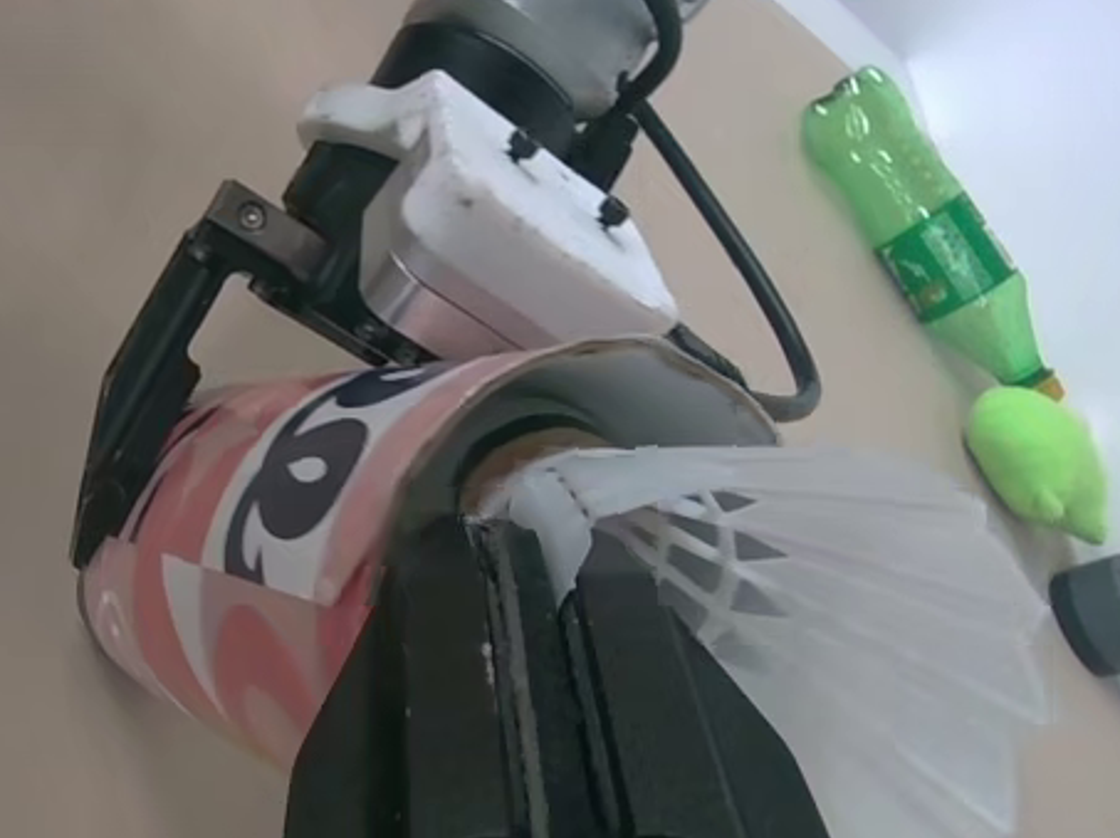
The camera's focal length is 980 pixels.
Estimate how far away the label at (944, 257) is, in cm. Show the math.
Real size ≈ 5.6 cm
Endpoints: (921, 223), (972, 299)
Apparent size = √((972 - 921)² + (299 - 223)²) = 92 px
Distance = focal length · real size / apparent size = 980 · 5.6 / 92 = 59.7 cm
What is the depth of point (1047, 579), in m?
0.566
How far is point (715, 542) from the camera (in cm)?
11.0
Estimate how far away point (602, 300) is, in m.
0.151
